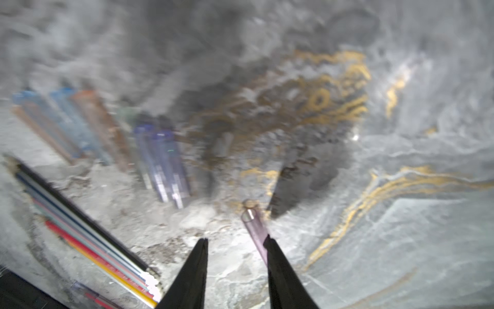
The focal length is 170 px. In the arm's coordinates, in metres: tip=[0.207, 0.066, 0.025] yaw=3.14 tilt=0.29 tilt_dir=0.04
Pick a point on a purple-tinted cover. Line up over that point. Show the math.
Purple-tinted cover: at (254, 224)
Spot straight below the gripper: (248, 222)
Gap right in the picture ≈ 0.003 m
Gap up in the picture ≈ 0.000 m
Picture right, in the arm's axes = (cos(yaw), sin(yaw)) = (cos(3.14), sin(3.14)) = (-1.000, 0.002)
Picture up, in the arm's axes = (-sin(yaw), cos(yaw)) = (-0.002, -1.000)
Move = gap right × picture right + gap up × picture up = 0.003 × (-1.000, 0.002) + 0.000 × (-0.002, -1.000) = (-0.003, 0.000) m
New position = tip + move = (0.207, 0.066) + (-0.003, 0.000) = (0.204, 0.066) m
Distance to move = √((-0.003)² + 0.000²) = 0.003 m
Lined up before moving (within 0.02 m)? 0.003 < 0.02, so yes
